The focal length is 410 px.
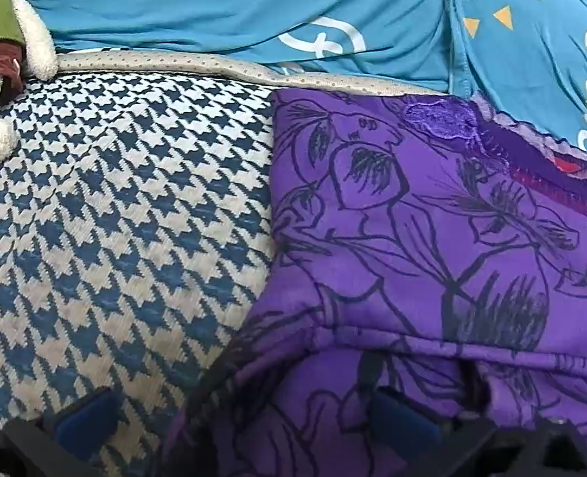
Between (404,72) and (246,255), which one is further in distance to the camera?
(404,72)

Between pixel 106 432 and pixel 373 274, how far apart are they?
110 mm

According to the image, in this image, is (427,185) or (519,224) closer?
(519,224)

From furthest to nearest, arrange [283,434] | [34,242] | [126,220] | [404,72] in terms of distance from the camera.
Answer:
[404,72]
[126,220]
[34,242]
[283,434]

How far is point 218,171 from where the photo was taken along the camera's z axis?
0.24m

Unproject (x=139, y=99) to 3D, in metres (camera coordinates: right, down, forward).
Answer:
(-0.111, -0.107, 0.276)

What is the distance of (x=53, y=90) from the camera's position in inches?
11.94

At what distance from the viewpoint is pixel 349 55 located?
33.4 cm

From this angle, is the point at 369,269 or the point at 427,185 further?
the point at 427,185

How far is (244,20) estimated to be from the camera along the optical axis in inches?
13.04

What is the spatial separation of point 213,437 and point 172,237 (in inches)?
4.23

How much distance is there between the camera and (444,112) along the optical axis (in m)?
0.28

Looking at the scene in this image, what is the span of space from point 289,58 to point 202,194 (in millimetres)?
188

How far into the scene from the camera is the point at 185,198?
219 millimetres

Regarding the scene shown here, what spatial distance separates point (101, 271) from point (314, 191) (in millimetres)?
110

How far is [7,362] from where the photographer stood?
0.14 meters

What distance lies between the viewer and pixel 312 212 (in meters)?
0.18

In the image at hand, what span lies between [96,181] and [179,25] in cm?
21.4

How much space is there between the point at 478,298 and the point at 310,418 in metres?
0.08

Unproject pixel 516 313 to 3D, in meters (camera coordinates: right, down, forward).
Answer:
(0.095, 0.028, 0.151)

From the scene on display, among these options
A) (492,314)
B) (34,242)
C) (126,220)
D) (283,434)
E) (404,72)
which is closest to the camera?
(283,434)

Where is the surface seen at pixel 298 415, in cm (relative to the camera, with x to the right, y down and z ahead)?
(0.3, 6.3, 13.5)

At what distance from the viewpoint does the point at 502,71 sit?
1.020 ft
